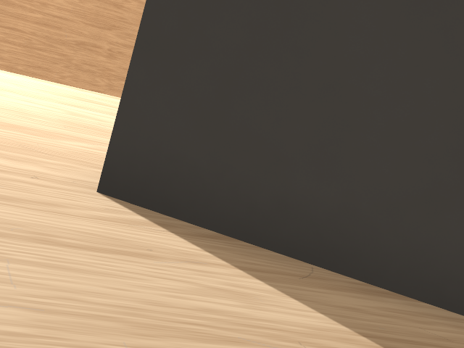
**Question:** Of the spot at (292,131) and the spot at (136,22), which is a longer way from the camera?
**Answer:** the spot at (136,22)

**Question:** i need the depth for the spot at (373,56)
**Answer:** around 40.7 cm

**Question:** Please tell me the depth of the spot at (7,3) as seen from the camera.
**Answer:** around 303.4 cm

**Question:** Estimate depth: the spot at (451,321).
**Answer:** around 39.8 cm

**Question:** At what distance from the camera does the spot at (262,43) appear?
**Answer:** around 41.8 cm

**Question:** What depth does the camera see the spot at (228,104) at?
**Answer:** around 42.6 cm

